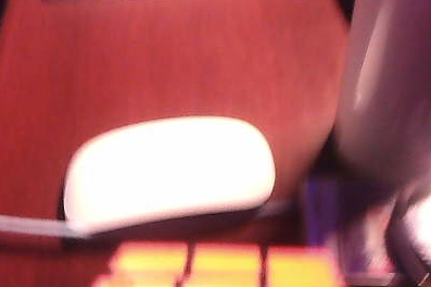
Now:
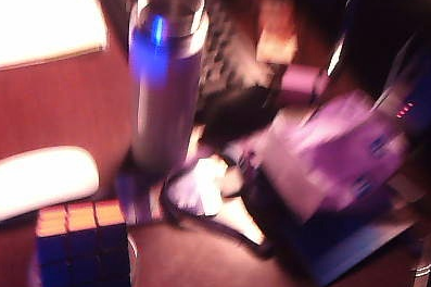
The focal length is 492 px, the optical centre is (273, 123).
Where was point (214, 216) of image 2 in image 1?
out of view
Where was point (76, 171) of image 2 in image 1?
[238, 160]
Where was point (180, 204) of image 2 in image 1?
[428, 255]
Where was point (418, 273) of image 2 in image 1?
out of view
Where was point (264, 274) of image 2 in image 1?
out of view
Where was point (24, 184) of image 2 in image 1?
[148, 171]
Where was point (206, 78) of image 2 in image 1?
out of view
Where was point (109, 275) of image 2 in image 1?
out of view
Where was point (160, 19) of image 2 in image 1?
out of view
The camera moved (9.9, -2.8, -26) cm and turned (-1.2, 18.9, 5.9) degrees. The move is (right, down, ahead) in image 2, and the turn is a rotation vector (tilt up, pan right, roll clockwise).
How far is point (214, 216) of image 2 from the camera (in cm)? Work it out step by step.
In image 1: out of view, so can't triangulate
Depth by eye ≈ 52.8 cm
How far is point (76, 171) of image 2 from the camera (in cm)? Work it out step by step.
In image 1: (238, 160)
Lens distortion: small
Without the rotation = (238, 160) rotated by (1.2, -18.9, -5.9) degrees = (69, 165)
Shift in x = 69 − 76 = -7 px, too small to triangulate
Depth by eye ≈ 52.2 cm
